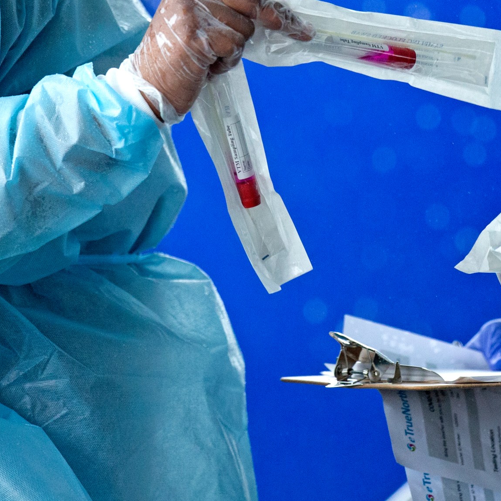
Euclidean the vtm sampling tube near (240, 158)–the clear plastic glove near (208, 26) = 12 centimetres
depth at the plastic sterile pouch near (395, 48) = 78 centimetres
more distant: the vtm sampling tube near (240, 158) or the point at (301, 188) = the point at (301, 188)
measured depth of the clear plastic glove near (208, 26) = 73 centimetres
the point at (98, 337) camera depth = 83 centimetres
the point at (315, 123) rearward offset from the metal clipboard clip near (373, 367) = 42 centimetres
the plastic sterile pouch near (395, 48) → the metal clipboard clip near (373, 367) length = 24 centimetres
